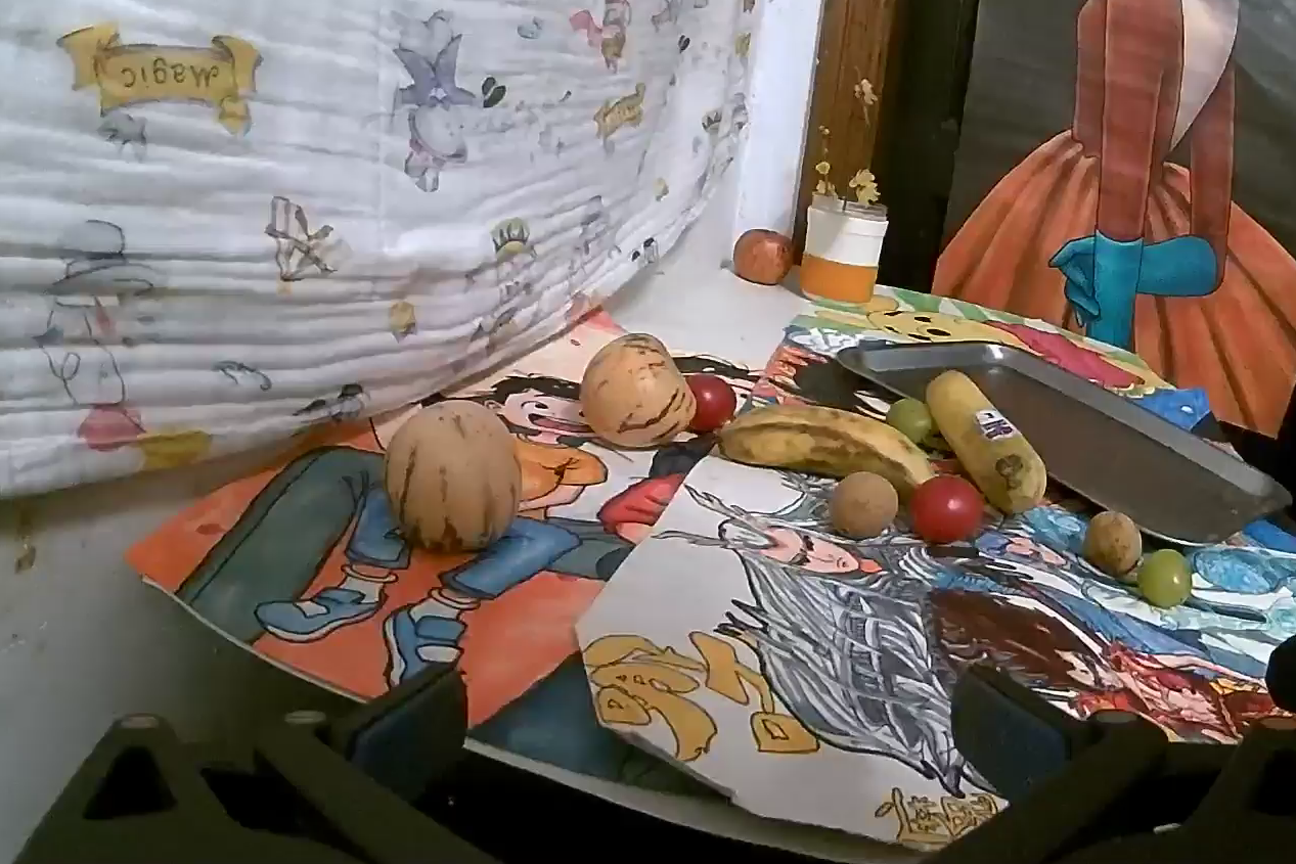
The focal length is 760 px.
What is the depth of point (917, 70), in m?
0.900
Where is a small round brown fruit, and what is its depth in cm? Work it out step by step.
Pixel: (863, 505)
Edges: (831, 495), (894, 516)
Size in pixels = √((894 − 831)² + (516 − 495)²) = 66 px
Physical size ≈ 2.7 cm
Depth = focal length × physical size / size in pixels = 760 × 2.7 / 66 = 31.1 cm
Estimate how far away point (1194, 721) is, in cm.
21.5
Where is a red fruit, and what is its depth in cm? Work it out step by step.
Pixel: (948, 510)
Edges: (940, 475), (953, 542)
Size in pixels = √((953 − 940)² + (542 − 475)²) = 68 px
Physical size ≈ 2.8 cm
Depth = focal length × physical size / size in pixels = 760 × 2.8 / 68 = 31.3 cm
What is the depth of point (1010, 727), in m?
0.111
